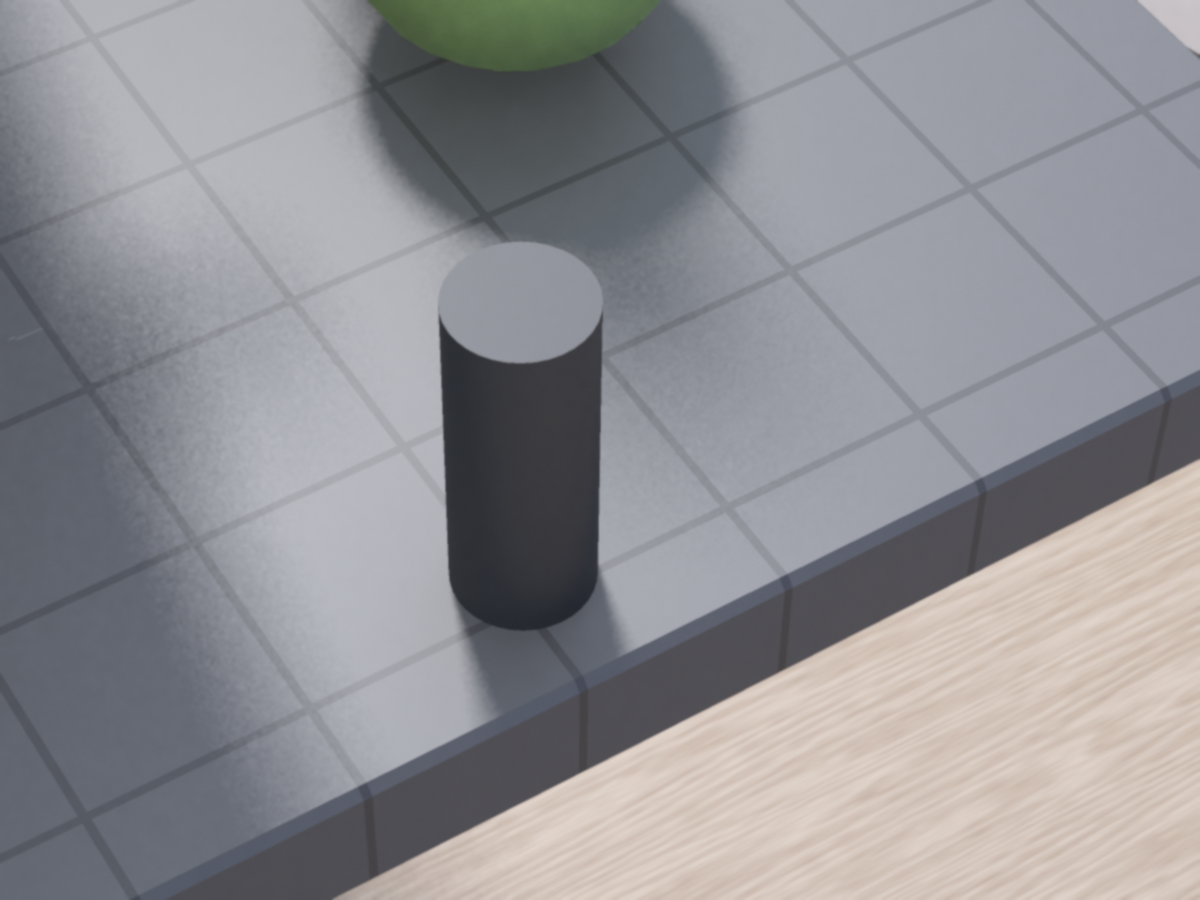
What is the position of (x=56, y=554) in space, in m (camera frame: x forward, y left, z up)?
(0.613, 0.102, -0.020)

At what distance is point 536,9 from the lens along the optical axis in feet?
2.160

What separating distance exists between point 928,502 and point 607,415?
6.5cm

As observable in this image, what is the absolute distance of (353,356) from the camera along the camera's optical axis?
646mm

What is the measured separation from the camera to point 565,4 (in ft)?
2.163

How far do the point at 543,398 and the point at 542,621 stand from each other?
0.205 feet

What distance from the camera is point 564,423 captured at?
0.561 metres

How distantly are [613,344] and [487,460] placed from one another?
8.8 centimetres

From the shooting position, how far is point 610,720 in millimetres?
609

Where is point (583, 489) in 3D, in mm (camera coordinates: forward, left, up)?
(580, 3, -7)

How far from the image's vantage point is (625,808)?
1419 mm

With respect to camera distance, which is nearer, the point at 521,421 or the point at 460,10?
the point at 521,421

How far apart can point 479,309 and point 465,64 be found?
13.9cm

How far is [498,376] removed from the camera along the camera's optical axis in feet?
1.802

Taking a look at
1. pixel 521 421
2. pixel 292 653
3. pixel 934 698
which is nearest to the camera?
pixel 521 421

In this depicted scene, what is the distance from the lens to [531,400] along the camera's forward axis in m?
0.554

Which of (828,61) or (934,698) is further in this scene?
(934,698)

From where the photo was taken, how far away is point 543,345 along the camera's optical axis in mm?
549

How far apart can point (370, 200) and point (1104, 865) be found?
80.9 cm

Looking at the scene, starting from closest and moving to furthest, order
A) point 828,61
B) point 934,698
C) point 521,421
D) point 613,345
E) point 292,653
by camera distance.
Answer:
point 521,421 → point 292,653 → point 613,345 → point 828,61 → point 934,698

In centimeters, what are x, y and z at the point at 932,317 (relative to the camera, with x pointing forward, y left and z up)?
(65.5, -6.7, 2.7)

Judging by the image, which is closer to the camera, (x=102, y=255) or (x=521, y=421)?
(x=521, y=421)

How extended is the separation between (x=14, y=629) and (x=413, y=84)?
0.529 ft
